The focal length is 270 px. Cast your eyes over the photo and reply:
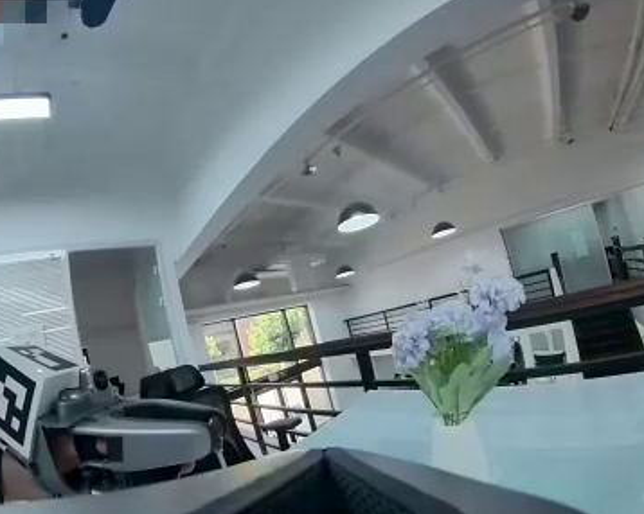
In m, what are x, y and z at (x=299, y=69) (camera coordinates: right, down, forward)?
(-0.128, -1.083, 1.454)

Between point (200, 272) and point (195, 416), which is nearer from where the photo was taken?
point (195, 416)

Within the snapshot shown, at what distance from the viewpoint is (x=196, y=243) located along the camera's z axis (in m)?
2.500

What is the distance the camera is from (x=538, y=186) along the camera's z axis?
16.041ft

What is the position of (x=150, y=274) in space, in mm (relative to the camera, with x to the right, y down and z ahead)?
(-1944, 137, 2798)

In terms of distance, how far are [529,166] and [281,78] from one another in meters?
5.770

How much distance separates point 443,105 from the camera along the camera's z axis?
3.678 m

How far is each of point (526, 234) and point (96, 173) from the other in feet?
25.566

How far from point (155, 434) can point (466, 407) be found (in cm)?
28.3

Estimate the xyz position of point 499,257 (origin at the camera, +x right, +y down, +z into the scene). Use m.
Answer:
(4.083, -0.100, 5.673)

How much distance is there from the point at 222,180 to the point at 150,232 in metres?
1.266

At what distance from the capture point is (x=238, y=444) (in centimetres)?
110.1

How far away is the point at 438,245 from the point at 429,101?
11.615 feet

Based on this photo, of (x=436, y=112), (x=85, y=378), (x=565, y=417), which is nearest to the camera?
(x=85, y=378)

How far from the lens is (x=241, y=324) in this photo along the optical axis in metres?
5.751

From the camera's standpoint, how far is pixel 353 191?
17.704ft

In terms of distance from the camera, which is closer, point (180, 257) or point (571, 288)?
point (180, 257)

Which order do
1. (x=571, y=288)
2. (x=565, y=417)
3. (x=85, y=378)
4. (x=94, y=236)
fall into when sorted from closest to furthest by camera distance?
(x=85, y=378) → (x=565, y=417) → (x=94, y=236) → (x=571, y=288)

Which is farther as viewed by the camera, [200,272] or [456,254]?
[456,254]

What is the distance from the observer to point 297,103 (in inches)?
56.72

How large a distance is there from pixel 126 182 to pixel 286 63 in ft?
7.293

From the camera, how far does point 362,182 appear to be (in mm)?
5178

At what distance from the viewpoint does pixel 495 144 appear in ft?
15.949
